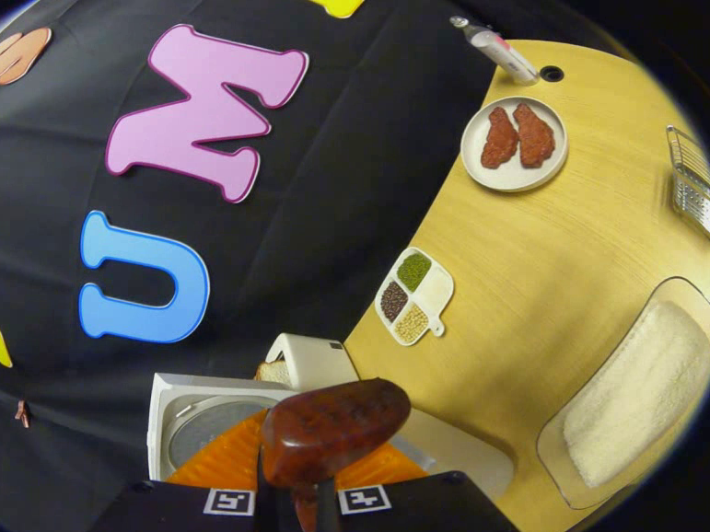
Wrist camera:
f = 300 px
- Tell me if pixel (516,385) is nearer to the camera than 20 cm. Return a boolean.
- false
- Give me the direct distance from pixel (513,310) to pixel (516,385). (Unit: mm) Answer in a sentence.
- In the real scene, pixel (513,310) and pixel (516,385) are separated by 114 mm, point to point.
